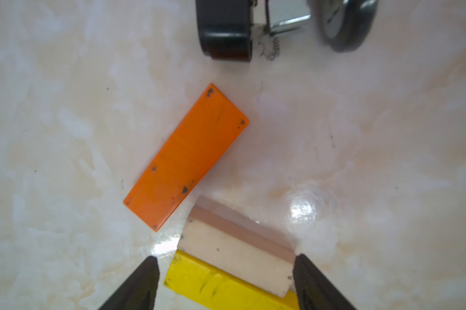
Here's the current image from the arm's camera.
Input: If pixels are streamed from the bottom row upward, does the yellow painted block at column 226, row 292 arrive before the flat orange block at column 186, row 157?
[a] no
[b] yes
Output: b
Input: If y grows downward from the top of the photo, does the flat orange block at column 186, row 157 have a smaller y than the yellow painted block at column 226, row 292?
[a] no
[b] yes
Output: b
